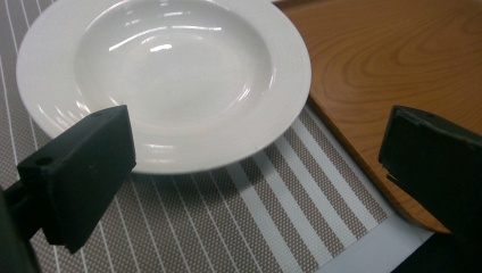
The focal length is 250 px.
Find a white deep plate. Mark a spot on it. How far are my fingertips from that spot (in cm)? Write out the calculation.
Where the fingertips would meet: pixel (251, 125), depth ≈ 10.8 cm
White deep plate: pixel (165, 80), depth ≈ 20.9 cm
Forward = object depth - fingertip depth = 20.9 - 10.8 = 10.1 cm
Right of the fingertips ≈ -6.9 cm
Down from the fingertips ≈ -4.3 cm
Distance = sqrt(forward^2 + right^2 + down^2) = sqrt(10.1^2 + (-6.9)^2 + (-4.3)^2) = 13.0 cm
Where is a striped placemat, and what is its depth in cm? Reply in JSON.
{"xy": [227, 222], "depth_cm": 16.3}
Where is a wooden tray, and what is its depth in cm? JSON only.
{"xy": [385, 74], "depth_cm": 25.4}
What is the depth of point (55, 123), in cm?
15.1
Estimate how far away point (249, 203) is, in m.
0.172
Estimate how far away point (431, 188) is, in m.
0.072
